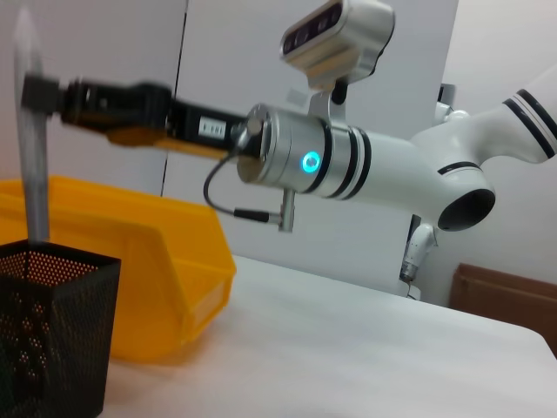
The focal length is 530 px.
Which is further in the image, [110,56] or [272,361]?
[110,56]

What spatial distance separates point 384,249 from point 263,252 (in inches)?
7.43

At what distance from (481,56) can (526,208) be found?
78.1cm

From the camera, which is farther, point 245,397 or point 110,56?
point 110,56

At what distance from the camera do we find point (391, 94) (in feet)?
2.514

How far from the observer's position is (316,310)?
648 mm

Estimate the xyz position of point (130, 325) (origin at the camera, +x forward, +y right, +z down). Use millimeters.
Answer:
(429, -115, 92)

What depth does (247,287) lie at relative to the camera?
27.14 inches

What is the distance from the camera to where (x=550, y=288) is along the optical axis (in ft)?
8.594

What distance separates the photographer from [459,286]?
2.416 m

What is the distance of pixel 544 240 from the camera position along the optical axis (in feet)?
8.738

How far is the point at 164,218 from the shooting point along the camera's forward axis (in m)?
0.539

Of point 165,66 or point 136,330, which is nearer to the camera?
point 136,330

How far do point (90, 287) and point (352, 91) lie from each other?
0.560 meters

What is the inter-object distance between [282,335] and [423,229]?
5.636 feet

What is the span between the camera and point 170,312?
417mm

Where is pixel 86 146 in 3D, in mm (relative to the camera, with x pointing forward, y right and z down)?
(662, -231, -81)
